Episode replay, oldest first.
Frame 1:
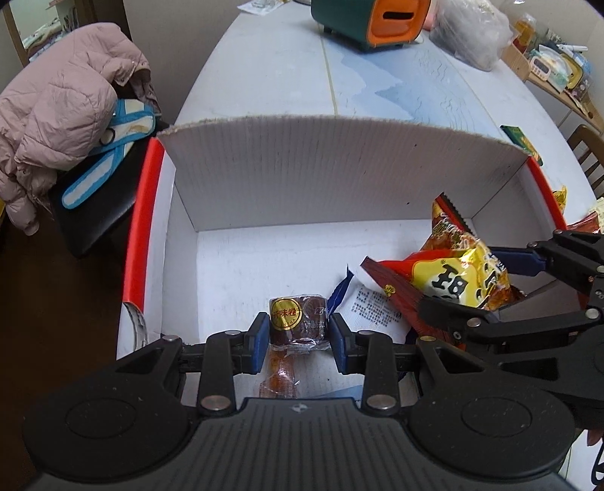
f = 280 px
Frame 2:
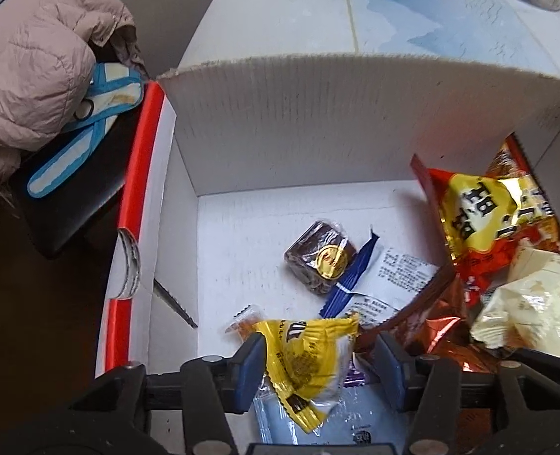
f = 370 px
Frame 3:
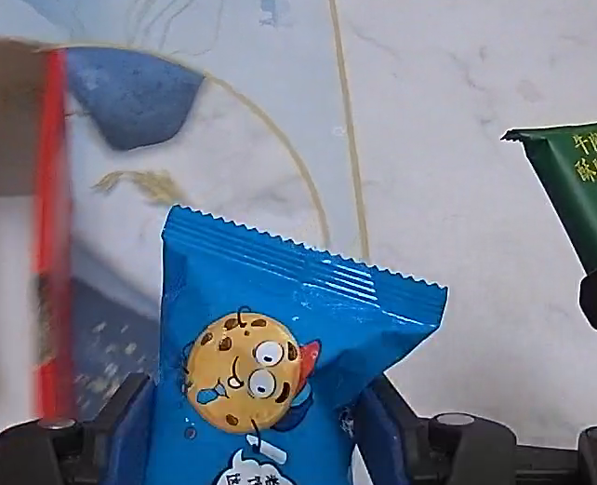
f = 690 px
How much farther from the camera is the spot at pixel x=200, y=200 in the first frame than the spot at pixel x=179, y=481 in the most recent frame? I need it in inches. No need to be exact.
3
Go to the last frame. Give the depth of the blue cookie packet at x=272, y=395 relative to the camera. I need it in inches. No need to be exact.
5
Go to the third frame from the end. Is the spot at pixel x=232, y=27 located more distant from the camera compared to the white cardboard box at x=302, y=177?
Yes
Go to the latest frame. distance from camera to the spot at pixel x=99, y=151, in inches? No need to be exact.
14
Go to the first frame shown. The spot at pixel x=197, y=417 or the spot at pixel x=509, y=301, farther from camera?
spot at pixel x=509, y=301
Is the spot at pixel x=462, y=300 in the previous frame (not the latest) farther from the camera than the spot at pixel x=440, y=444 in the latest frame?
Yes
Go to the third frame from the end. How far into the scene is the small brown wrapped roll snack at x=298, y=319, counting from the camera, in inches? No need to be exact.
6
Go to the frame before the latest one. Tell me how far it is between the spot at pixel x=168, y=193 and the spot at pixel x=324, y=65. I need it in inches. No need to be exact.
4
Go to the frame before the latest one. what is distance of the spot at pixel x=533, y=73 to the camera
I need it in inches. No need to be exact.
7
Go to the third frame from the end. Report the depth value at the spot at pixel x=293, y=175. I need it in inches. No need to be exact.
7
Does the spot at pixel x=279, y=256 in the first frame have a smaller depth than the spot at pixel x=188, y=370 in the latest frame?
No
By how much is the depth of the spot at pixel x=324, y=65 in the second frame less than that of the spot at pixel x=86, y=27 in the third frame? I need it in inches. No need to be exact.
8
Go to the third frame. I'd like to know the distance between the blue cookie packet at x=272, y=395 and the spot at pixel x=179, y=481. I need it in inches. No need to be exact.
1
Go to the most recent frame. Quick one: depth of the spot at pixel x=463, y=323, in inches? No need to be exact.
14
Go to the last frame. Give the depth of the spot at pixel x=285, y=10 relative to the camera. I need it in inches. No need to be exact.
17
